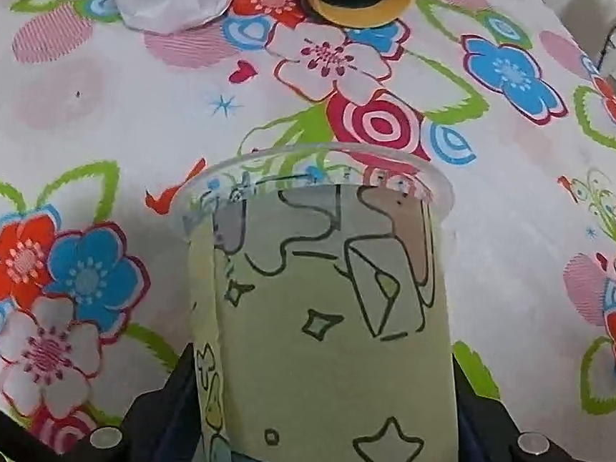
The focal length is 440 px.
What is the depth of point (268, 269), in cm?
8.3
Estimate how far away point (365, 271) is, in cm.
8.3
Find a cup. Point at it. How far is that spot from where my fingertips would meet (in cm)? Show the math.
Where the fingertips would meet: at (314, 355), depth: about 13.1 cm
Cup: at (320, 330), depth: about 7.9 cm
Ahead = object depth - fingertip depth = 7.9 - 13.1 = -5.2 cm
Right of the fingertips: about 0.1 cm
Down from the fingertips: about -1.9 cm
Straight-line distance = sqrt(ahead^2 + right^2 + down^2) = sqrt((-5.2)^2 + 0.1^2 + (-1.9)^2) = 5.5 cm
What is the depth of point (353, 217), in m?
0.086
